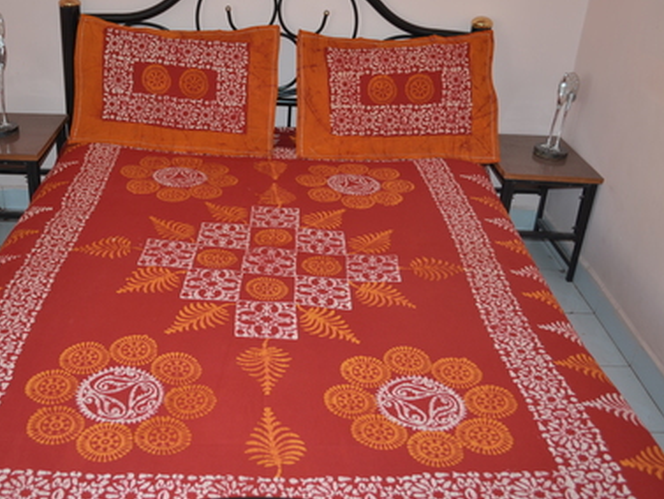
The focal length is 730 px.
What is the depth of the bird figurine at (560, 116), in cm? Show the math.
Endpoints: (565, 73), (550, 159)
Real size ≈ 32.6 cm
Apparent size = √((565 - 550)² + (159 - 73)²) = 87 px
Distance from the camera = focal length × real size / apparent size = 730 × 32.6 / 87 = 273.5 cm
